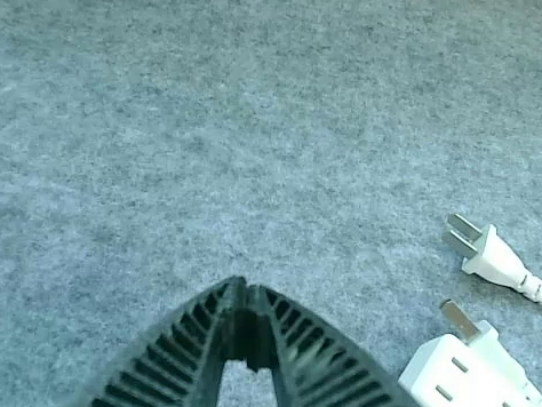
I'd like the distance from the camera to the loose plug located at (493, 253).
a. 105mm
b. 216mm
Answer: b. 216mm
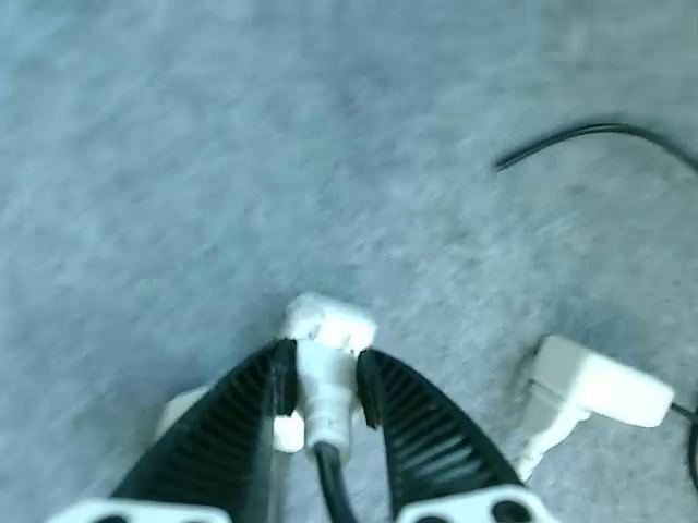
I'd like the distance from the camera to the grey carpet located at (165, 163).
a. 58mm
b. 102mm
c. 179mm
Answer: c. 179mm
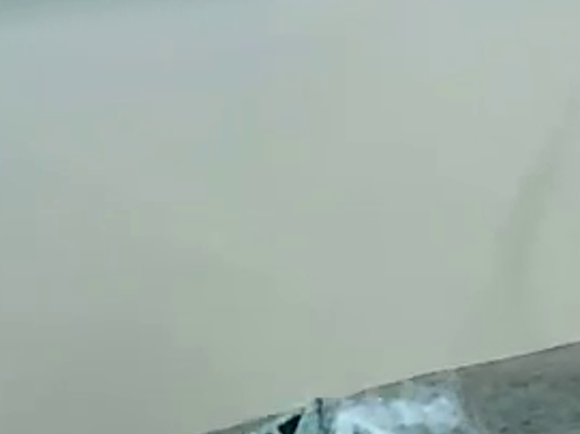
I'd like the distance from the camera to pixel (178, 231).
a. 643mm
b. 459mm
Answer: b. 459mm
